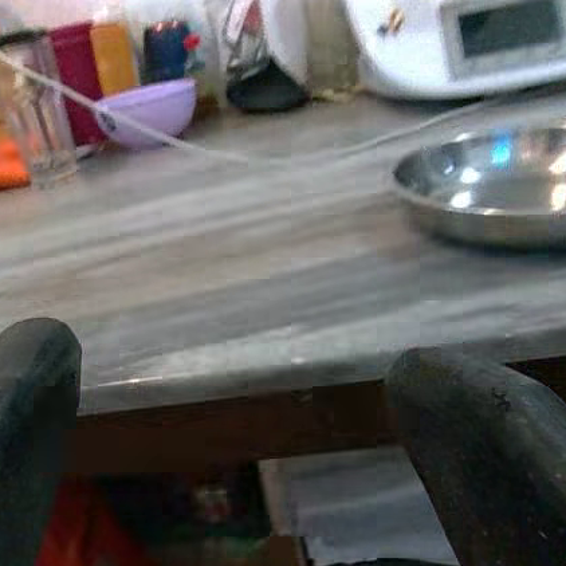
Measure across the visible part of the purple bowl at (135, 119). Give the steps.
Real size ≈ 12.4 cm
Endpoints: (102, 128), (194, 105)
Size in pixels = √((194 − 102)² + (128 − 105)²) = 95 px
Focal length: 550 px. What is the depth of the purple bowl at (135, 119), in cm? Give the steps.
Distance from the camera = focal length × real size ÷ size in pixels = 550 × 12.4 ÷ 95 = 71.8 cm
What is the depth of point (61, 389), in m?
0.089
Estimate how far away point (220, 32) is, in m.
0.784
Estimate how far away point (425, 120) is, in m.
0.562
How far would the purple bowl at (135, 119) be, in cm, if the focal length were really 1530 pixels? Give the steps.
Distance from the camera = focal length × real size ÷ size in pixels = 1530 × 12.4 ÷ 95 = 199.7 cm
